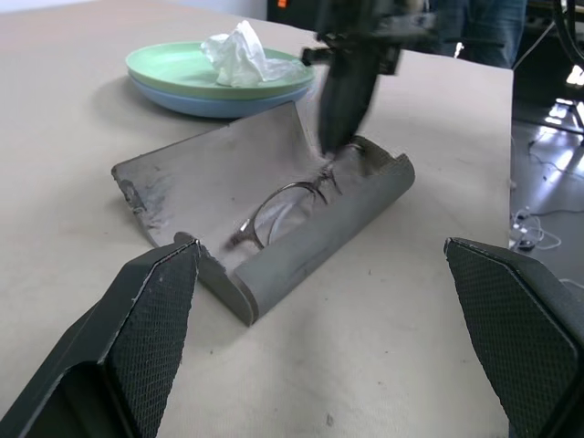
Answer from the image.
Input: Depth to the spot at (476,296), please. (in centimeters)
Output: 8.7 centimeters
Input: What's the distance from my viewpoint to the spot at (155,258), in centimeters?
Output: 7.9 centimeters
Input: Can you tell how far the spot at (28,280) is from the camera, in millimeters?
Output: 176 millimeters
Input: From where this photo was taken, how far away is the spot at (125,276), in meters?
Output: 0.072 meters
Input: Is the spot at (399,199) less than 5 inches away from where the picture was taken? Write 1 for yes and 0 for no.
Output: 0
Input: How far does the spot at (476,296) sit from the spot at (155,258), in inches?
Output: 3.0 inches
